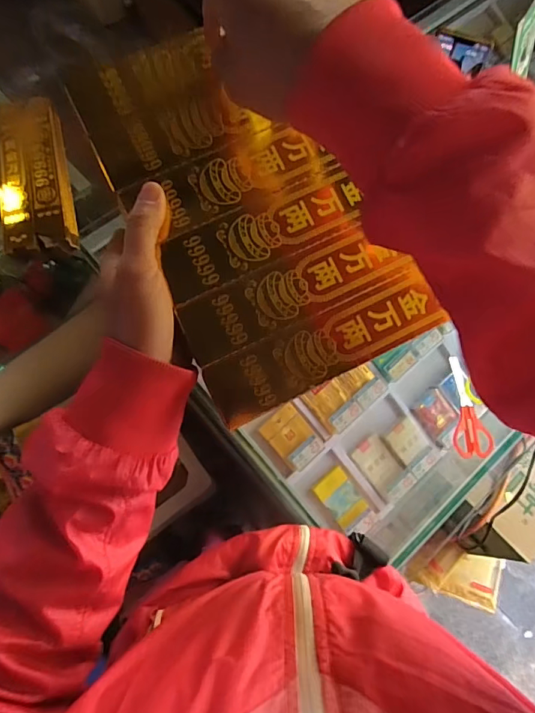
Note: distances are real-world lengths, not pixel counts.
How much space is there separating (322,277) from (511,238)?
0.137 m

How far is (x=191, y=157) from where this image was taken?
0.946 feet

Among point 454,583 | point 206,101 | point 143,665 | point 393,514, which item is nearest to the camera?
point 143,665

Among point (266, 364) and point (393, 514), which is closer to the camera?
point (266, 364)

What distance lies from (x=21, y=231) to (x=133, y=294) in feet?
1.415

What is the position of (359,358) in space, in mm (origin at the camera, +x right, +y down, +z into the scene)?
(60, 1, 287)

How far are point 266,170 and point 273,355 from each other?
0.124 m

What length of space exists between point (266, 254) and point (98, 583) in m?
0.225

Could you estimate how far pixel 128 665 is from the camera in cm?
22.8

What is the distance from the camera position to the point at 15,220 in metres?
0.598

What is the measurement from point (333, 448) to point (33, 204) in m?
0.564

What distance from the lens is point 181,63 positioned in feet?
0.965

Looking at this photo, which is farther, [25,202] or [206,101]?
[25,202]

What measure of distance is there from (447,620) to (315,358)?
1.284 m

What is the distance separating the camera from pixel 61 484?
0.244 metres

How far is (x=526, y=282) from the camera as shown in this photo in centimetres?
16.2

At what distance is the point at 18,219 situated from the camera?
0.599m

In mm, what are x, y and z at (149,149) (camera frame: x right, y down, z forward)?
(-77, -136, 285)

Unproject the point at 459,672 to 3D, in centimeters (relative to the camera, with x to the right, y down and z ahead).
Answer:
(9.0, 14.8, 20.9)

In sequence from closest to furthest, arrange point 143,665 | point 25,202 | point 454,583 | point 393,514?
point 143,665
point 25,202
point 393,514
point 454,583

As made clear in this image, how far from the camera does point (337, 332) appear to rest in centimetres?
28.6

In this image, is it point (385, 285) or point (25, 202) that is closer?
point (385, 285)

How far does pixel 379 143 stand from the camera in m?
0.178
